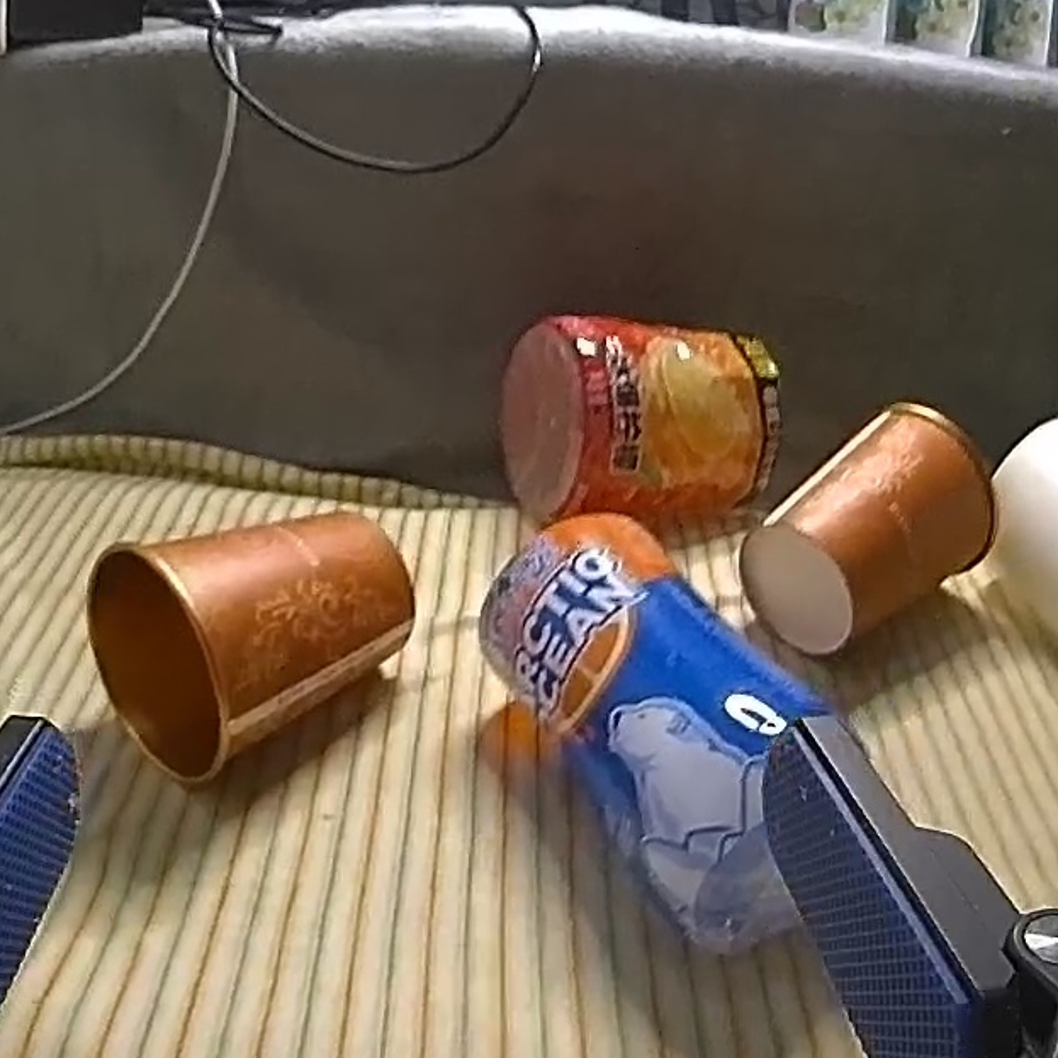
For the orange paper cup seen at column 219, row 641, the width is 5.9 cm.
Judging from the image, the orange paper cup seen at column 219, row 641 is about 10.2 cm long.
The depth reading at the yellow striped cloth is 22.1 cm.
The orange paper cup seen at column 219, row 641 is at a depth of 27.0 cm.
